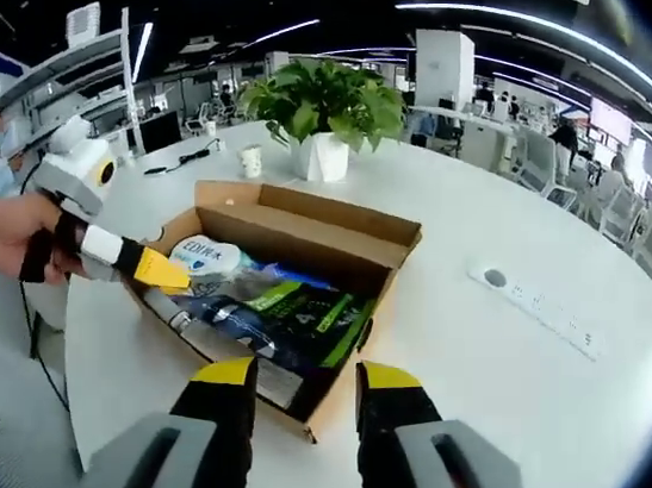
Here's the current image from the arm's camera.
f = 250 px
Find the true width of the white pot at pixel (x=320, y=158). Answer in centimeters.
13.5 cm
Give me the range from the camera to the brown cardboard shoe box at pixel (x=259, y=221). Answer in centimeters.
29.9 cm
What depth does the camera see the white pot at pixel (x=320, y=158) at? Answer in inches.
21.8 in
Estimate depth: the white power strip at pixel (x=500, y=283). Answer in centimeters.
29.1 cm
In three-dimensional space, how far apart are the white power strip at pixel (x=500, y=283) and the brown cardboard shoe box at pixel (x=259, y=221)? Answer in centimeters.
36.0 cm
